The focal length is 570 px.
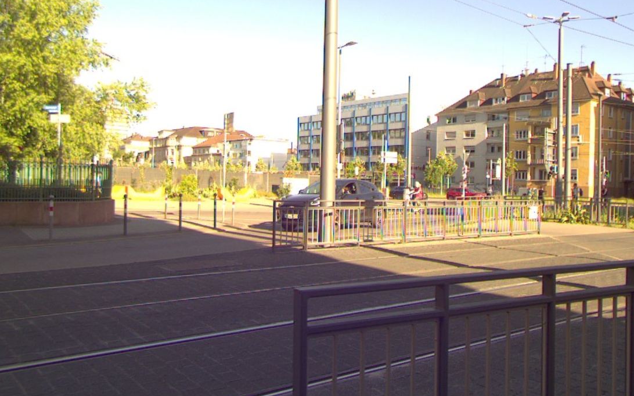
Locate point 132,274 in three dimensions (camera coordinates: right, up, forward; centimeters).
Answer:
(-257, -102, 786)

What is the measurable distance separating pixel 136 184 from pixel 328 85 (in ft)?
124

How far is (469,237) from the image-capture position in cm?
1380

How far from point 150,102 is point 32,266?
5209cm

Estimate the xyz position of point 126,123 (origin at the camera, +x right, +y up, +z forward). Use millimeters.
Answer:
(-19809, 7407, 58379)

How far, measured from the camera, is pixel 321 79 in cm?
1197

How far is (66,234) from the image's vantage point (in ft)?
43.5

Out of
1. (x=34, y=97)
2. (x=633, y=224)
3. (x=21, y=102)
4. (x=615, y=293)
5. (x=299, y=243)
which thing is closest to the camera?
(x=615, y=293)

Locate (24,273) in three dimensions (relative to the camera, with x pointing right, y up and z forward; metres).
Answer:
(-3.89, -0.97, 7.47)

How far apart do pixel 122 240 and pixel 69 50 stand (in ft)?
137

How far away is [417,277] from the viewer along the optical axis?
809 centimetres

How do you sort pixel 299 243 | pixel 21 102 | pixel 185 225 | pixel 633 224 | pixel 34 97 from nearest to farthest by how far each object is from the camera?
pixel 299 243
pixel 185 225
pixel 633 224
pixel 21 102
pixel 34 97

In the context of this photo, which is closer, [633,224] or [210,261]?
[210,261]

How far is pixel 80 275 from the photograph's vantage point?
7576 millimetres

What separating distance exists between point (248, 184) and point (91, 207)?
35370 mm

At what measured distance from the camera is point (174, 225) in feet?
52.0

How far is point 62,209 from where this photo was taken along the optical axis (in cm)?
1565

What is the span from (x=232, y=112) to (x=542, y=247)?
11153 mm

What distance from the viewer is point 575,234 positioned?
52.5 feet

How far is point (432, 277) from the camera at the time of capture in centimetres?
810

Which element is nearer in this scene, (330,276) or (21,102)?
(330,276)

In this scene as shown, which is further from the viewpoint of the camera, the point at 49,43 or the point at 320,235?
the point at 49,43

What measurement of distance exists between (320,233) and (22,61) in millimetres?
44940
